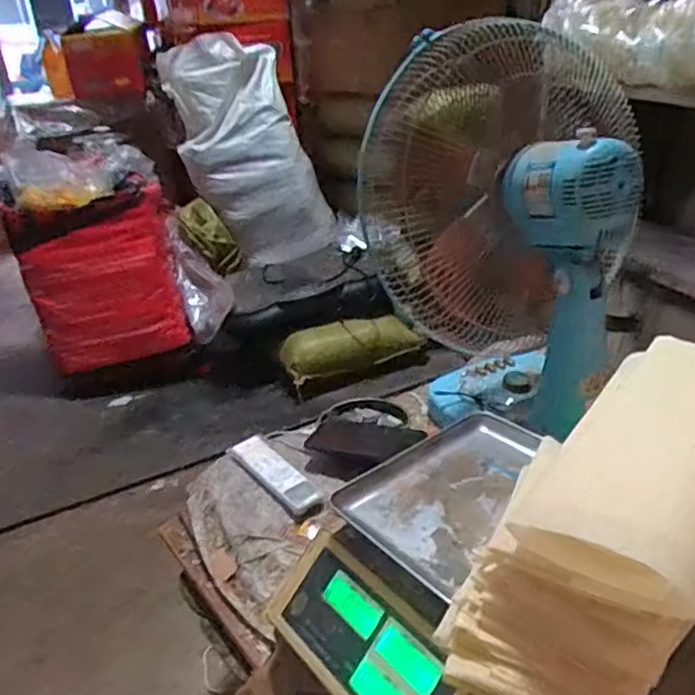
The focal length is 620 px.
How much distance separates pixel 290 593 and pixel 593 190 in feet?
1.668

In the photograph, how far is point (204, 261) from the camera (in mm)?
2065

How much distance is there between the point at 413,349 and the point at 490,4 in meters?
0.997

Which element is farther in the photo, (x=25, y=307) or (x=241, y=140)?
(x=25, y=307)

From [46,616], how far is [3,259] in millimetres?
1354

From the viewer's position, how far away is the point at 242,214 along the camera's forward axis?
2006mm

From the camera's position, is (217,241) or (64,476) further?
(217,241)

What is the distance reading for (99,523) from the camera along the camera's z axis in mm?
1442

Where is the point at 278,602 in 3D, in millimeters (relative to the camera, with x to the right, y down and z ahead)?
(-66, 245, 596)

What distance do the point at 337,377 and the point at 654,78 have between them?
1.096m

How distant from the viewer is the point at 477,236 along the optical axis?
0.792 m

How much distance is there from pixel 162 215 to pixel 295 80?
0.681 meters

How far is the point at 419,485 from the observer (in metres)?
0.621

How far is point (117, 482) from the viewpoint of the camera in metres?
1.666

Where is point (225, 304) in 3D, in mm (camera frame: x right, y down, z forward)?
(-377, -134, 1914)

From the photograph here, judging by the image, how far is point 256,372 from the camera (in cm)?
186.7

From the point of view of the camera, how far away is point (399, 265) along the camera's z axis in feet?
2.585

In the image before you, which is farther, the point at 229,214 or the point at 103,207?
the point at 229,214

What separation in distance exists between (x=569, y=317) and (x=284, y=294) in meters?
1.264

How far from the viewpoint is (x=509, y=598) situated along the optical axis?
41.1 cm

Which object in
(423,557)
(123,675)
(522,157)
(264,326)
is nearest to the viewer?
(423,557)

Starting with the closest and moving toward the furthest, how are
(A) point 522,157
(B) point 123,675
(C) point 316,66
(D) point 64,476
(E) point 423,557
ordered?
1. (E) point 423,557
2. (A) point 522,157
3. (B) point 123,675
4. (D) point 64,476
5. (C) point 316,66

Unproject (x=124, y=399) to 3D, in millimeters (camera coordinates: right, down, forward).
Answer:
(-662, 154, 1837)
